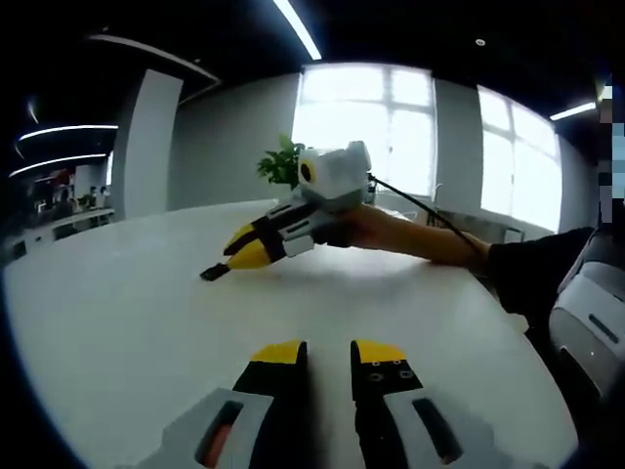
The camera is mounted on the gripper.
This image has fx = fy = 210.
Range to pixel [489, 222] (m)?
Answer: 2.017 m
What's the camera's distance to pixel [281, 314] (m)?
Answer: 0.170 m
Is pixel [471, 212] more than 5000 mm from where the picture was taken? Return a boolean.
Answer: false
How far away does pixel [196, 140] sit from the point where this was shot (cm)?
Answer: 274.2 cm
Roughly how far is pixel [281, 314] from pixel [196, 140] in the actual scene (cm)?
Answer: 378.8 cm
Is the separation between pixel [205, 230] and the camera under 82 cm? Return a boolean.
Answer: true
